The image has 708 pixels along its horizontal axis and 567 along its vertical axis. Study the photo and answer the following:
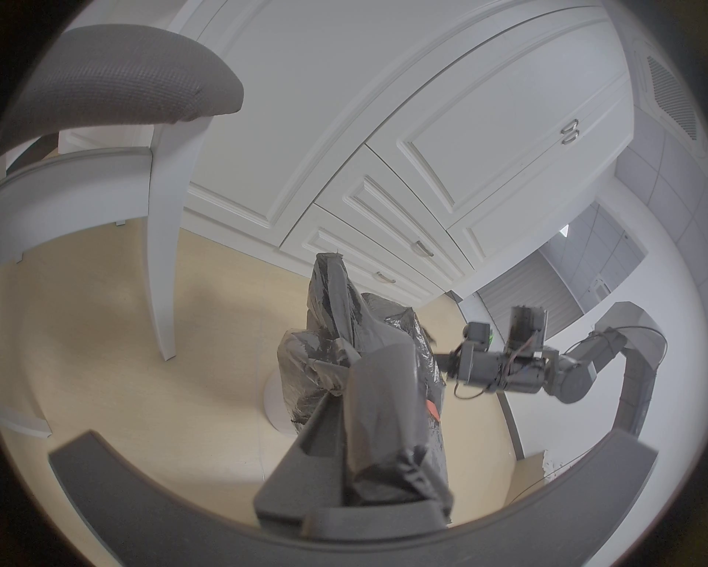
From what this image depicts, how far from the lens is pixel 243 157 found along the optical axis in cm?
32.1

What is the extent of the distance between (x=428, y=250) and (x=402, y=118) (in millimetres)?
435

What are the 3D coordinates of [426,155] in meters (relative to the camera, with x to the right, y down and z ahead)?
(0.174, -0.306, 0.385)

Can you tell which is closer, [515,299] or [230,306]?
[230,306]

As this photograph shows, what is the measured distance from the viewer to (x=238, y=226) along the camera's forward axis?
1.480ft

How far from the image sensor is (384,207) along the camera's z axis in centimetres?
48.9

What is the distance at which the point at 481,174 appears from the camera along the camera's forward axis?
1.418 ft

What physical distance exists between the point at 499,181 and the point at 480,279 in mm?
1893

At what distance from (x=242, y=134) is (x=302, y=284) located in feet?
1.545

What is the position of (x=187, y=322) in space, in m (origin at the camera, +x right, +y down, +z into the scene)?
(-0.357, 0.082, 0.328)

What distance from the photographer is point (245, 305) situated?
457 millimetres

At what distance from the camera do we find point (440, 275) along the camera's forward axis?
0.797 metres

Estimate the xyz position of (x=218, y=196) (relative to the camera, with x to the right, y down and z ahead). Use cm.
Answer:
(-32.3, -21.0, 37.4)

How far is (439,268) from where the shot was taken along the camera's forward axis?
75.3 cm

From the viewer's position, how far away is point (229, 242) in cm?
49.0

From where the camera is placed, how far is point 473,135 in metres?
0.344

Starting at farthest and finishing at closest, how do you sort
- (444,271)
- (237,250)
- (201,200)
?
(444,271), (237,250), (201,200)

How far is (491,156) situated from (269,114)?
55.1cm

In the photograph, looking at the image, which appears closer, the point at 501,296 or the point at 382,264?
the point at 382,264

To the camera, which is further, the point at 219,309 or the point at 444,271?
the point at 444,271

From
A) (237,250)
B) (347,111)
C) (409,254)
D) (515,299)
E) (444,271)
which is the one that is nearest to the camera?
(347,111)

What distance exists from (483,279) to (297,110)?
8.007 feet
